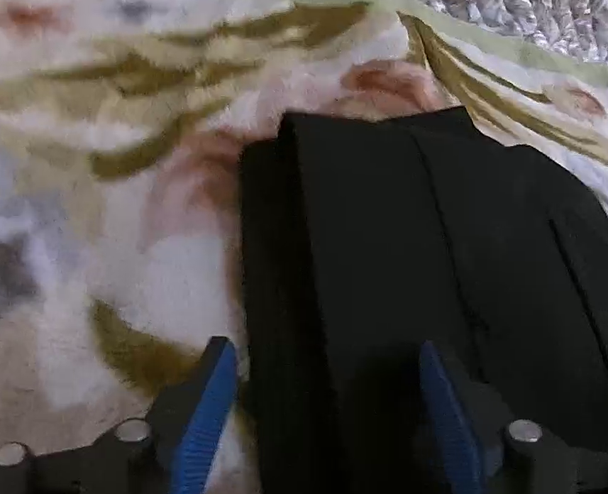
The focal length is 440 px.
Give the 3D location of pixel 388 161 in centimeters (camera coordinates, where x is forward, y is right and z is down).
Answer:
(15.8, 3.1, -3.2)

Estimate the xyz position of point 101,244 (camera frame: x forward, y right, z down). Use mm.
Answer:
(148, -75, 0)

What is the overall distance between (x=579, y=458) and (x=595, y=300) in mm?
109

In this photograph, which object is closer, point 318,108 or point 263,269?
point 263,269

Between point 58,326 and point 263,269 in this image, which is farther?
point 263,269

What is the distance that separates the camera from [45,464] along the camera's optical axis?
0.067m

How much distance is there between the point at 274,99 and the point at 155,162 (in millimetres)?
80

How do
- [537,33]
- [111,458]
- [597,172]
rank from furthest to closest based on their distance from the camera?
[537,33] > [597,172] > [111,458]

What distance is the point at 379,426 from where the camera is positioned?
0.355 feet

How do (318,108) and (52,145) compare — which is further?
(318,108)

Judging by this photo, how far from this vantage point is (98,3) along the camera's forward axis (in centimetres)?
23.9

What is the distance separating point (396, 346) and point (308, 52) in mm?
213

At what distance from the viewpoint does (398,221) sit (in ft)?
0.475

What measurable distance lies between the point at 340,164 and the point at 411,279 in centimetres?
4.8

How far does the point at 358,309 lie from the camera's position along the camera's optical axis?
0.126 metres

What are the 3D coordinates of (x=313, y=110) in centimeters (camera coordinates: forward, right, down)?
(22.7, 0.5, -7.4)

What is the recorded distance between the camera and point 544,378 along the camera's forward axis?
0.125 metres

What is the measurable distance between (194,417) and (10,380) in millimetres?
69

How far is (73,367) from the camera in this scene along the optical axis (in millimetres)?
116

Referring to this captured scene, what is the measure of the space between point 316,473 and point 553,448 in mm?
65

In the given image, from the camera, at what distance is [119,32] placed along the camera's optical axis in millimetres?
224

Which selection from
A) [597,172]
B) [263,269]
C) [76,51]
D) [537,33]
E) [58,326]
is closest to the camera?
[58,326]

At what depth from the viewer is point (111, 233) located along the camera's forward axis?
15.3 cm
